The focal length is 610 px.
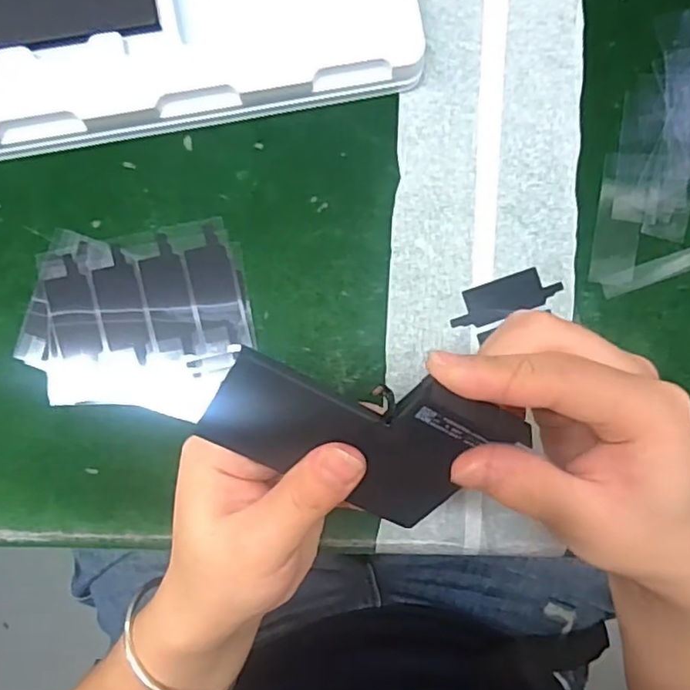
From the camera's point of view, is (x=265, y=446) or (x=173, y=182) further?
(x=173, y=182)

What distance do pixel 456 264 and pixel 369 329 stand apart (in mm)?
54

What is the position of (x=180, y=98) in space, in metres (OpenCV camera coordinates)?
(-0.072, -0.107, 0.291)

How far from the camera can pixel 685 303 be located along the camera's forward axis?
0.31 meters

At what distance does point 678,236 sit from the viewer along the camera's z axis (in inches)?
12.18

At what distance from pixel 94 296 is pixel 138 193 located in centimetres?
5.3

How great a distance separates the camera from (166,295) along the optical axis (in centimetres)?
29.6

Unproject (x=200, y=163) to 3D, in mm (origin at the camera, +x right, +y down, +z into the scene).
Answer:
(-68, -84, 308)

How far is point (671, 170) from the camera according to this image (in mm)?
314

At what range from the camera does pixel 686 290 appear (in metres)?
0.31

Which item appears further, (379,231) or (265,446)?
(379,231)

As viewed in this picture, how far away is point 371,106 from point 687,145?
0.16 m

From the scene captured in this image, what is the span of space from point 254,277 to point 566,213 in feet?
0.51

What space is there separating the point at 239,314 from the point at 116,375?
0.06 m

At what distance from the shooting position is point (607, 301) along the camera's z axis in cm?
30.5

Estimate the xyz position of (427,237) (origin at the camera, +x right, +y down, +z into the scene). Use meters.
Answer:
(0.040, -0.050, 0.306)

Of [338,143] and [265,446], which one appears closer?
[265,446]

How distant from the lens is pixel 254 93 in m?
0.30

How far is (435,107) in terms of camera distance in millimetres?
315

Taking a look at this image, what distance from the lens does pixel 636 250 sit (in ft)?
1.01

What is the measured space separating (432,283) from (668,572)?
0.540ft
